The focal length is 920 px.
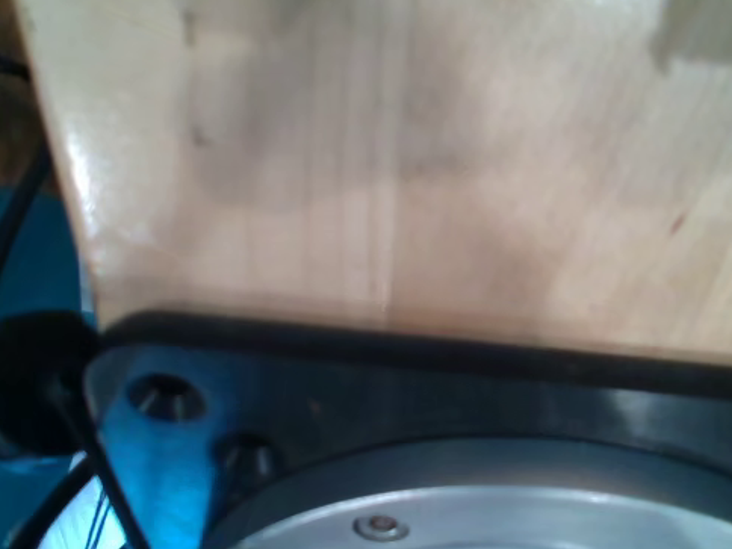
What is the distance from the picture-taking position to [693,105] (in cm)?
10.3

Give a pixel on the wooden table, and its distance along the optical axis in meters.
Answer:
[418,121], 0.107 meters

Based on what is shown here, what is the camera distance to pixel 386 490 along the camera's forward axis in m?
0.133

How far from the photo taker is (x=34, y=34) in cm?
10.4

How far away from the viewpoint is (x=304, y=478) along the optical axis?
5.48 inches

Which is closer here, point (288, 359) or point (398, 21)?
point (398, 21)

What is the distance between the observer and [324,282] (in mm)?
127

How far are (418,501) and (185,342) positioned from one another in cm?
4.1

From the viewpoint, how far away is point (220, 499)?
15.3 centimetres

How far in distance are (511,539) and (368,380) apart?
0.106 feet

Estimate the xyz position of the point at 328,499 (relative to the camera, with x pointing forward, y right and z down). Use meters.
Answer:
(0.136, -0.005, 0.033)

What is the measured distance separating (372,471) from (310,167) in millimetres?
47

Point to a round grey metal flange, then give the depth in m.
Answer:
[524,546], 0.137 m

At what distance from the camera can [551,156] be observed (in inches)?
4.29

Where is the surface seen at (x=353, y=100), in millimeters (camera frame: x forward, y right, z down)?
(106, -1, -20)

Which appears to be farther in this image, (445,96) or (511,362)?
(511,362)

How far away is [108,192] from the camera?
11.9cm

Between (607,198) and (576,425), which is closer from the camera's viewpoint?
(607,198)

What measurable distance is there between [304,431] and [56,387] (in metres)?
0.040
